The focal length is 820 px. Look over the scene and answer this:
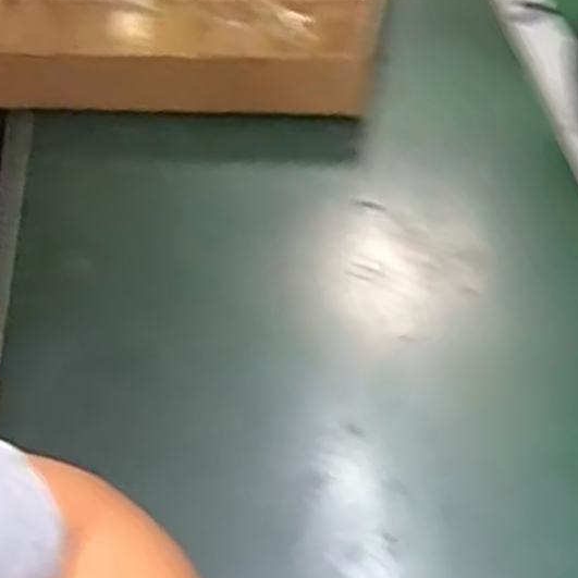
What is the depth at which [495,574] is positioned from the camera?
40.2 centimetres

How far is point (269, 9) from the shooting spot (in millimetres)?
631

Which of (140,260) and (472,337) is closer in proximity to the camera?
(472,337)

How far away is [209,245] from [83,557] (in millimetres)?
264

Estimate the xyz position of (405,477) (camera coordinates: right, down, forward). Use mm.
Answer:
(64, 102, 438)

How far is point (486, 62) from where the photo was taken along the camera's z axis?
2.237 feet

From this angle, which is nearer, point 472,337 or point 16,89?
point 472,337

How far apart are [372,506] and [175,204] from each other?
10.73 inches

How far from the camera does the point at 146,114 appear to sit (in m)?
0.66

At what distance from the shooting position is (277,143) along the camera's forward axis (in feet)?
2.05

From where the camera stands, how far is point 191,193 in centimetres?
60.5

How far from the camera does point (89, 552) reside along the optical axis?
34.9 centimetres

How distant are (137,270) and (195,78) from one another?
0.16 metres

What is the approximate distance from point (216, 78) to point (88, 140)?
11.0 cm

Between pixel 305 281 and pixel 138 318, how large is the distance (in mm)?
106

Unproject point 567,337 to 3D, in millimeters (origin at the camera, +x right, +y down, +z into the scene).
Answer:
(170, 30, 478)

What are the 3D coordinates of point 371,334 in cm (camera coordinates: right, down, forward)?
(5.1, 2.8, 49.4)

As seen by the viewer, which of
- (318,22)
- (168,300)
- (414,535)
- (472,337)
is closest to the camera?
(414,535)

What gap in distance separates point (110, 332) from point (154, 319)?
27 millimetres

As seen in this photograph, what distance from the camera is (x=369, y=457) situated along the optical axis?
17.55 inches

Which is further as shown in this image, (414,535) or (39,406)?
(39,406)

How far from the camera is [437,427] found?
0.45 meters

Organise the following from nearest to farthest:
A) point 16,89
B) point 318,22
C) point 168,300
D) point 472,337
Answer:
point 472,337 < point 168,300 < point 318,22 < point 16,89
